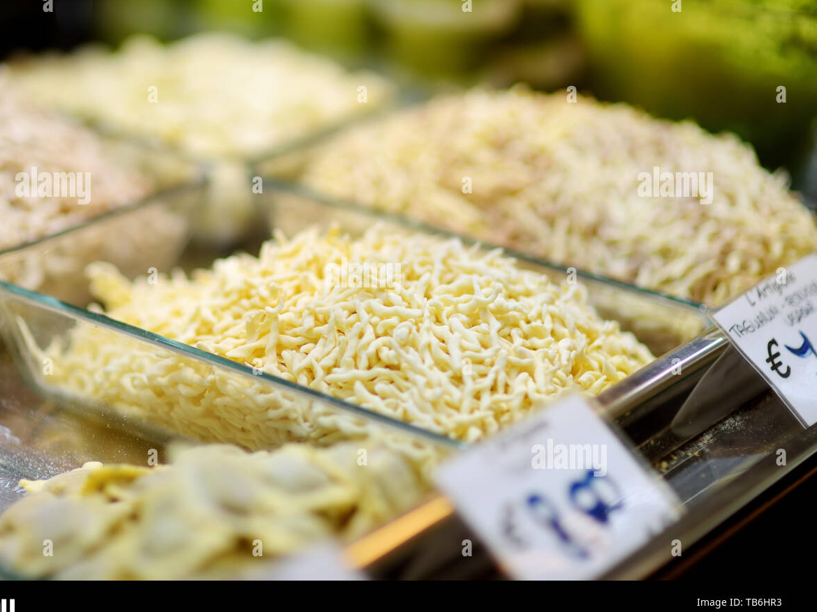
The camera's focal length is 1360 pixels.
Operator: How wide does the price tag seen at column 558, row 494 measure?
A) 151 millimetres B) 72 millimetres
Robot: B) 72 millimetres
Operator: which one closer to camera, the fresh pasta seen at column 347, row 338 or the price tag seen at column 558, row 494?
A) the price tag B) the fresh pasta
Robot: A) the price tag
